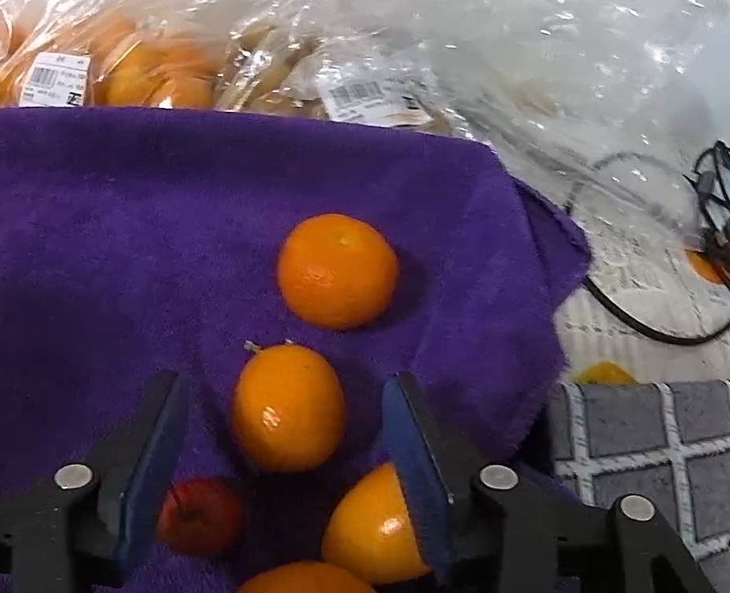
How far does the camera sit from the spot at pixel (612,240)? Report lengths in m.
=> 0.223 m
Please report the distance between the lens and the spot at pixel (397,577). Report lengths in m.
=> 0.103 m
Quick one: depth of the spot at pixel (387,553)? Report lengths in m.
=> 0.103 m
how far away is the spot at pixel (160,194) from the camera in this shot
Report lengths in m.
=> 0.193 m
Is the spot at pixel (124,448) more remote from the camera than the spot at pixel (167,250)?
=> No
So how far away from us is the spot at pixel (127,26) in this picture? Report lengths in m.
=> 0.227 m
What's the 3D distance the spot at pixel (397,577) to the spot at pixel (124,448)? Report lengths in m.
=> 0.070 m
